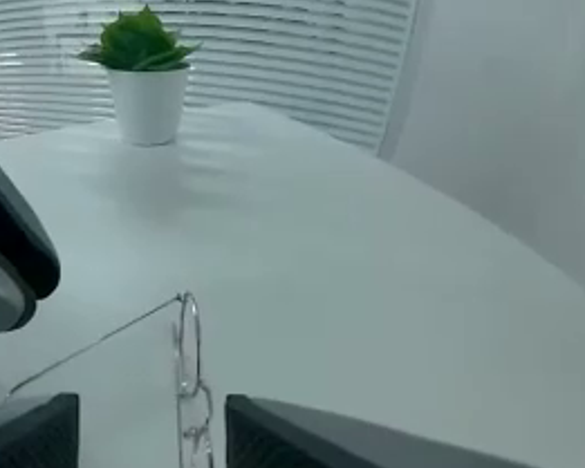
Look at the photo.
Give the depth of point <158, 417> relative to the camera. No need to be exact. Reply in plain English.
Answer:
About 0.15 m from the camera.
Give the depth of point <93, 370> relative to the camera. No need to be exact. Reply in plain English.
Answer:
About 0.16 m from the camera.
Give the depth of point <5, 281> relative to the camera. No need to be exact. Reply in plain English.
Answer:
About 0.09 m from the camera.
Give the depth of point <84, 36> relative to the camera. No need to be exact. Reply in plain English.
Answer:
About 0.60 m from the camera.
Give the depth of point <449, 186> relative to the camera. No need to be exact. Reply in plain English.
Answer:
About 0.78 m from the camera.
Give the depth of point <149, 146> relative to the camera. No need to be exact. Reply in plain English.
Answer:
About 0.41 m from the camera.
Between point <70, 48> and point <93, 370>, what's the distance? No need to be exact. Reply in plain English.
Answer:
They're about 0.78 m apart.
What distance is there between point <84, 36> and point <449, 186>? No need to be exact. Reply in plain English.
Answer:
Around 0.88 m.
